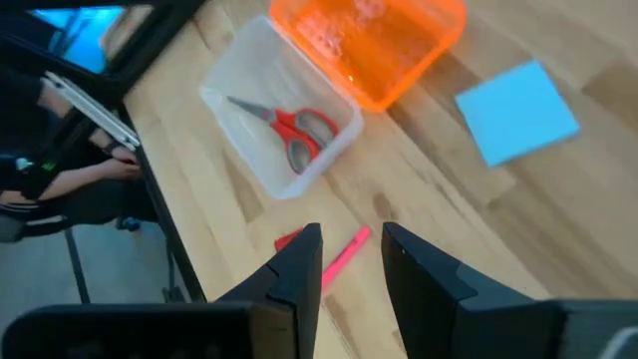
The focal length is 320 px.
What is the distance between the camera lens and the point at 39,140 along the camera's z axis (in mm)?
594

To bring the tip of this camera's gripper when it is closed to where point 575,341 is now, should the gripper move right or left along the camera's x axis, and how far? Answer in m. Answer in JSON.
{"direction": "right", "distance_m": 0.017}

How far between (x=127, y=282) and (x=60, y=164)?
47.08 inches

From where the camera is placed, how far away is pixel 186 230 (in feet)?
1.440

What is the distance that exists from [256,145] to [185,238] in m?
0.162

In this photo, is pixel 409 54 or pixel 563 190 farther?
pixel 409 54

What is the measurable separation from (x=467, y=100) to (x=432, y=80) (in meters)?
0.042

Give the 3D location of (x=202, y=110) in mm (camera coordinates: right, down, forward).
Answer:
(-178, -103, 470)

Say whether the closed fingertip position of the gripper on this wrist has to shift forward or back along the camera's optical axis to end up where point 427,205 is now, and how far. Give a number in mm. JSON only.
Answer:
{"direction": "forward", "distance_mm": 201}

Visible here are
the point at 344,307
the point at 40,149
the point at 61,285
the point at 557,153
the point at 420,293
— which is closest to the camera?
the point at 420,293

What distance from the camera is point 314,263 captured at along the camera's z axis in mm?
78

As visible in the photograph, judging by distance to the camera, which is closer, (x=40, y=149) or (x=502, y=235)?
(x=502, y=235)

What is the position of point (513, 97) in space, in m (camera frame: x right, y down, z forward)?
(0.171, -0.076, 0.294)

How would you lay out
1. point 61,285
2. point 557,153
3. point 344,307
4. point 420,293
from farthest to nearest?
point 61,285, point 344,307, point 557,153, point 420,293

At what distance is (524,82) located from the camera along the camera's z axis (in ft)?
0.952

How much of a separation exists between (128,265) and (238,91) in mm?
1529

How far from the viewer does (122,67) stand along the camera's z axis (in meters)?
0.549

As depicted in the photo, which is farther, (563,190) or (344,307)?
(344,307)

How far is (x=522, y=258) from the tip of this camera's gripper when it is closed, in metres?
0.227

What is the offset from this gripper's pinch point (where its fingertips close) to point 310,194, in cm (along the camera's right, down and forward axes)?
(-2.8, -0.3, 25.9)

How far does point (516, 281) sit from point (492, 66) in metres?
0.197

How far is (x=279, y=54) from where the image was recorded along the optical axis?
0.424 metres

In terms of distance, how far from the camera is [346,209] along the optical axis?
34.5 cm

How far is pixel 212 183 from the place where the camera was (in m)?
0.435

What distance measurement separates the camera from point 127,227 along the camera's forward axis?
161.5cm

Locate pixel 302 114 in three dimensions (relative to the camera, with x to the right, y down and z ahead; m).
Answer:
(-0.027, -0.079, 0.382)

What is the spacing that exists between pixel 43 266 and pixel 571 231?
2.519m
